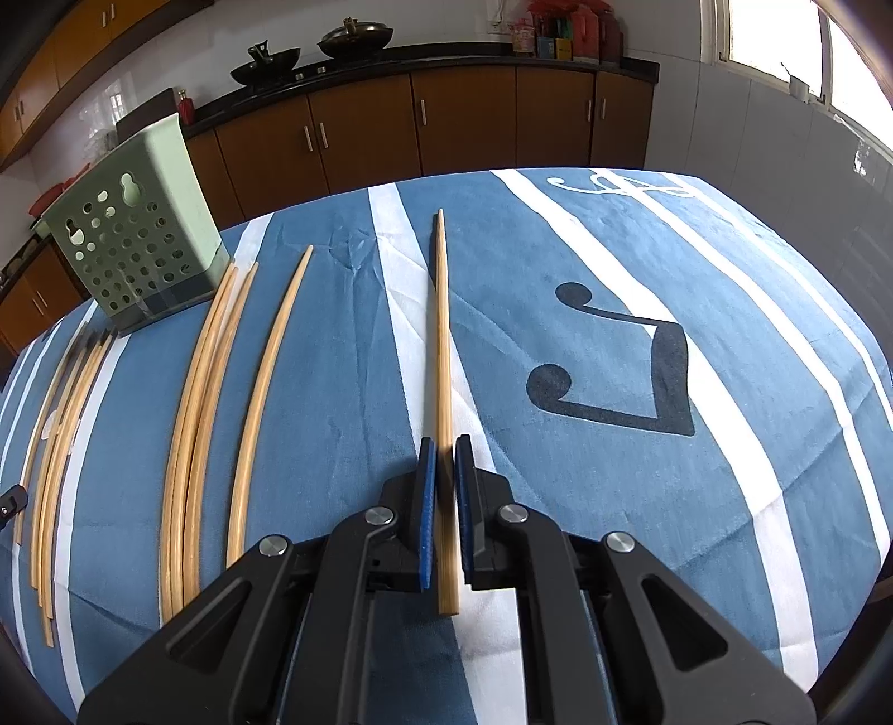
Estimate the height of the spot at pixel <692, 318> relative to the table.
It's 0.0 cm up.
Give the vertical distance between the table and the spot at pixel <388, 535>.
Its height is 4.0 cm.
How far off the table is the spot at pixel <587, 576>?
Its height is 4.1 cm.
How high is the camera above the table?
The camera is at 12.4 cm.
